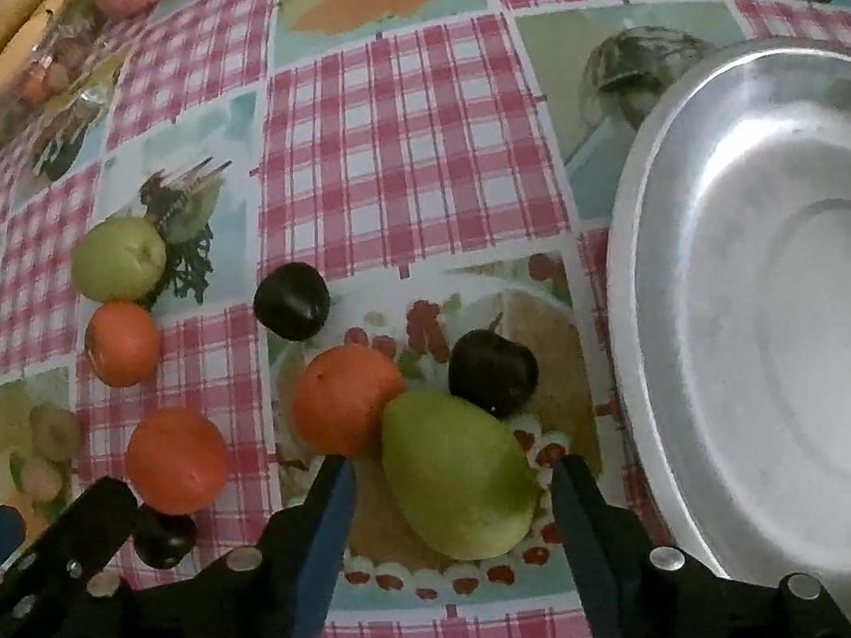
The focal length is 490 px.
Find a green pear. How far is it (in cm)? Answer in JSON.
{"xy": [458, 471], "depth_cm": 11.9}
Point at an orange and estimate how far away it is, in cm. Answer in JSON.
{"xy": [343, 390], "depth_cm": 13.8}
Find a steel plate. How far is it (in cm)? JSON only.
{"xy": [835, 339], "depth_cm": 13.8}
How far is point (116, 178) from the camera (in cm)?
22.0
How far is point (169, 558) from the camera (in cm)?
15.1
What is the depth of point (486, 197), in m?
0.173
